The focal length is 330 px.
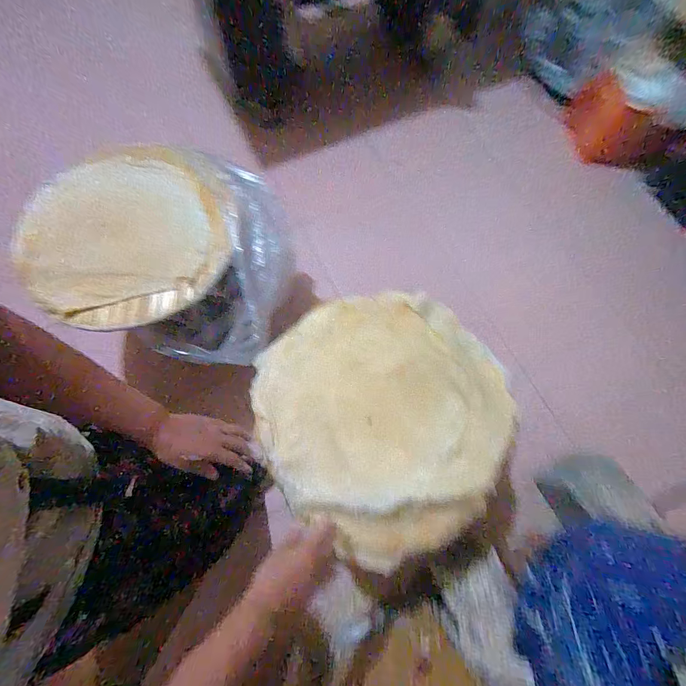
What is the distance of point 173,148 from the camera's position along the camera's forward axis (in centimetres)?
83.6

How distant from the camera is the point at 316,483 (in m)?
0.608

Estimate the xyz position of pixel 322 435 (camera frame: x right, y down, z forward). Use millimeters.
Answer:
(-40, 180, 645)

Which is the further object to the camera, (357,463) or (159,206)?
(159,206)

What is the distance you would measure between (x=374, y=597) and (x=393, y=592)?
54mm

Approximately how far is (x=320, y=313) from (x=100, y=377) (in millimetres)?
423

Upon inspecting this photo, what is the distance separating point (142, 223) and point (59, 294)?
0.764 ft

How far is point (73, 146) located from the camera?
77.4 centimetres

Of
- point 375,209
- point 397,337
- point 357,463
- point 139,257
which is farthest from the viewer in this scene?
point 375,209

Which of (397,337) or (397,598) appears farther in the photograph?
(397,598)

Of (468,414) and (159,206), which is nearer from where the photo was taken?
(468,414)

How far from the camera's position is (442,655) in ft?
2.539

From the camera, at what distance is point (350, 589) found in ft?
3.168

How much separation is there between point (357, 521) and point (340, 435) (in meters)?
0.154

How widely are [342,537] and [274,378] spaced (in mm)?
327

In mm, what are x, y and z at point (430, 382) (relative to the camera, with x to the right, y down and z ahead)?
(176, 80, 671)

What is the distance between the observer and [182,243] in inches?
30.87

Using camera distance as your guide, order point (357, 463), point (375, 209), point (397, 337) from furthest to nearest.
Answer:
1. point (375, 209)
2. point (397, 337)
3. point (357, 463)

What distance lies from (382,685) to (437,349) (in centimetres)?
78.3

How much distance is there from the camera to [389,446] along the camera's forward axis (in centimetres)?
64.1

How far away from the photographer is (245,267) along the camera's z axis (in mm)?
804

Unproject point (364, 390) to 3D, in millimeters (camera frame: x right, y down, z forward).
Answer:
(44, 97, 680)

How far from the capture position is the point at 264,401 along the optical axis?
663 mm
